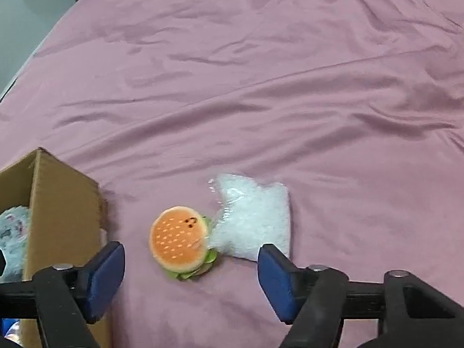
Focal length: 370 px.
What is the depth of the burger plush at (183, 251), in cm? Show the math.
Actual span ≈ 5.9 cm
Endpoints: (173, 206), (189, 278)
Span in the image = sqrt((189 - 173)^2 + (278 - 206)^2) = 74 px
Distance from the camera = focal length * actual span / span in the image = 370 * 5.9 / 74 = 29.5 cm
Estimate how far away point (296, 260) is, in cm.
26.6
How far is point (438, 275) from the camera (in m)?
0.21
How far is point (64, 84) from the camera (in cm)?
54.7
